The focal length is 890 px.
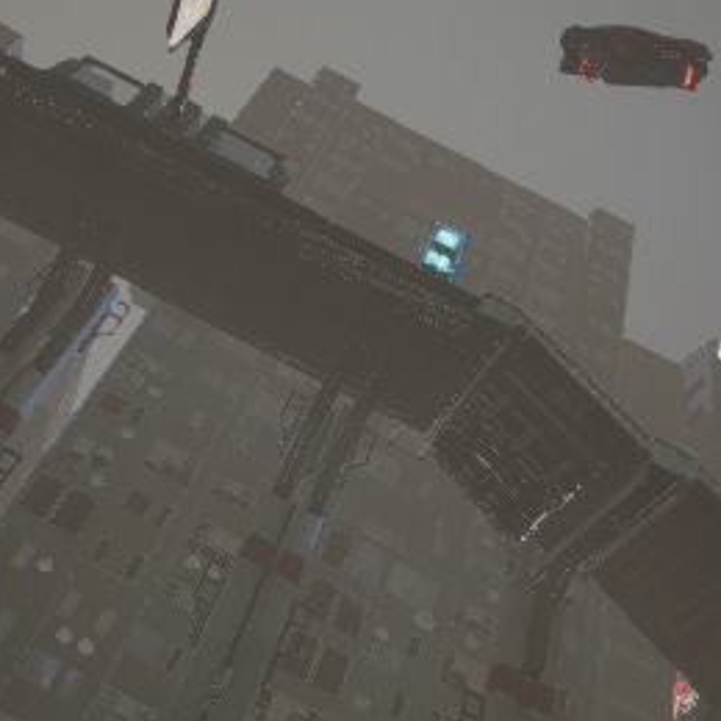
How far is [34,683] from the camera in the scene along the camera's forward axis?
28392 mm

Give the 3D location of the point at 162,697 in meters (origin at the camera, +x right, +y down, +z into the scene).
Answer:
(-7.10, 12.23, 30.22)

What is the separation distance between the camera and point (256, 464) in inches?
1677

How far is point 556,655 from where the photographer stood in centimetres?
3083

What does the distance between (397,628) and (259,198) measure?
1850 centimetres

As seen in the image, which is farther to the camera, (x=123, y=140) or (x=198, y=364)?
(x=198, y=364)

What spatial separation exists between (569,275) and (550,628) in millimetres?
36163

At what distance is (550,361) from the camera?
101ft

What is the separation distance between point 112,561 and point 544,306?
35525mm

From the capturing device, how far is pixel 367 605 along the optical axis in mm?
37726

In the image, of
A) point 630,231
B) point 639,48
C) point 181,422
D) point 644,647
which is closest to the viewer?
point 639,48

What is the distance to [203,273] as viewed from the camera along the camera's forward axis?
32060 millimetres

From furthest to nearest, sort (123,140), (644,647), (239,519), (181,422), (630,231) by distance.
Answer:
(630,231)
(644,647)
(181,422)
(239,519)
(123,140)

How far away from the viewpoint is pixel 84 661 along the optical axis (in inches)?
1173

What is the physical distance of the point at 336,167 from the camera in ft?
201

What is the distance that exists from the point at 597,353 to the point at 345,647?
27.5 m

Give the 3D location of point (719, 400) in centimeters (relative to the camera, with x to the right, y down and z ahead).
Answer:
(2058, 312, 5927)

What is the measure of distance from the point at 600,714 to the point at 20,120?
3543 cm

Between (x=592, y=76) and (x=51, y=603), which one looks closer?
(x=51, y=603)

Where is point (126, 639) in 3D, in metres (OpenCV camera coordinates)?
(-8.54, 10.19, 30.70)

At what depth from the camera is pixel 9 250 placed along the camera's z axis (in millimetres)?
43577

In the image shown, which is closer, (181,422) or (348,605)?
(348,605)

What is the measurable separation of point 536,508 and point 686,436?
1283 inches
